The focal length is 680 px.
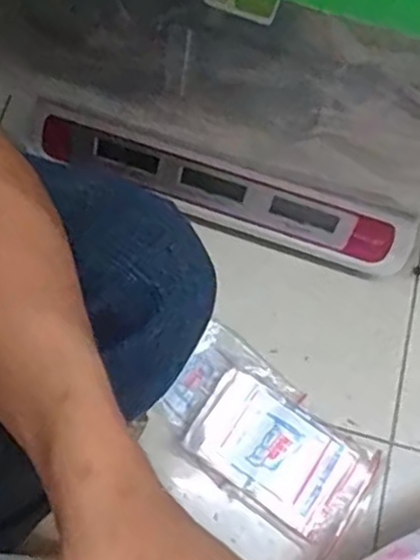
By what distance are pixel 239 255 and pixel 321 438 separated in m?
0.17

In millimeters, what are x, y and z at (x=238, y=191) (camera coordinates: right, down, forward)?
(22, -72, 549)

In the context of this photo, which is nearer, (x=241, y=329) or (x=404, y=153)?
(x=404, y=153)

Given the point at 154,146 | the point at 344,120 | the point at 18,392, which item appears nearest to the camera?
the point at 18,392

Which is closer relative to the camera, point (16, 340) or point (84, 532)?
point (84, 532)

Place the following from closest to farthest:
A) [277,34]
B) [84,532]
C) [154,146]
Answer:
[84,532], [277,34], [154,146]

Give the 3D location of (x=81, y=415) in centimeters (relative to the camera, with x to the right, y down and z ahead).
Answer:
(-4.8, 5.0, 25.9)

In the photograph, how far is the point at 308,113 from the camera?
1.287 feet

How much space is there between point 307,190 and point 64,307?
27.3 centimetres

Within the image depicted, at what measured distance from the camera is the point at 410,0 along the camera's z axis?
0.827 feet

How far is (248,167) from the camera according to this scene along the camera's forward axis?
51.2 centimetres

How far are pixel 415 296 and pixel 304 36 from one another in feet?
1.10

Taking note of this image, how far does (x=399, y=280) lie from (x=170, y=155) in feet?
0.76

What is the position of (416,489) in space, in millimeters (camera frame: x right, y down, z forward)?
(161, 162, 559)

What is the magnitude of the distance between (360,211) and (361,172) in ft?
0.26

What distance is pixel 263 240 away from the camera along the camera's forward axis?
0.59 m

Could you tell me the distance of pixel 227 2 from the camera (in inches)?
12.51

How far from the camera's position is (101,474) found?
24.5 cm

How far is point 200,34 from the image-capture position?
34.9 centimetres

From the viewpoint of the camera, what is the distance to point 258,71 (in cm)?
36.6

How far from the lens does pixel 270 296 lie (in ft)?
1.96

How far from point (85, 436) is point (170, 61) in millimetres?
228

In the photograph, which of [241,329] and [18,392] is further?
[241,329]
